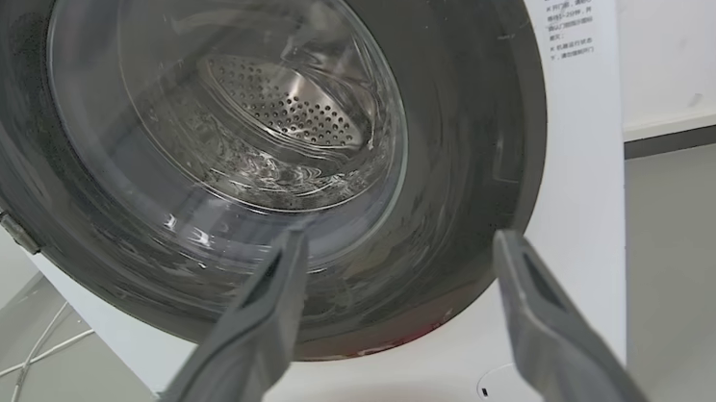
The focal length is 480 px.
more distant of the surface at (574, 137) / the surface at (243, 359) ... the surface at (574, 137)
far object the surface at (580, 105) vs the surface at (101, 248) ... the surface at (101, 248)
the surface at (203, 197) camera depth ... 495mm
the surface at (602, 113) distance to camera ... 334mm
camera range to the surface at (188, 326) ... 493mm
